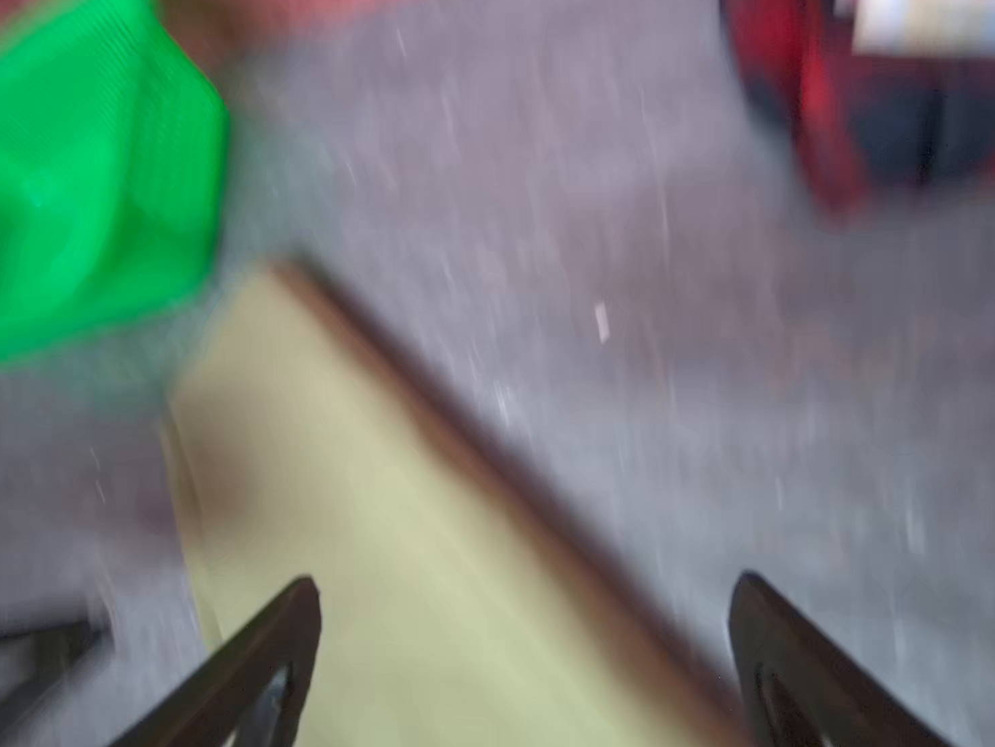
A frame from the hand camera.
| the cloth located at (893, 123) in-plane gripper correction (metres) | right by 0.153, then up by 0.078 |
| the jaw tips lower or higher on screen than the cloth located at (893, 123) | lower |
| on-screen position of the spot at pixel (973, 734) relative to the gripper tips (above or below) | below |
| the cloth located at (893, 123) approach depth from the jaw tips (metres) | 0.136 |
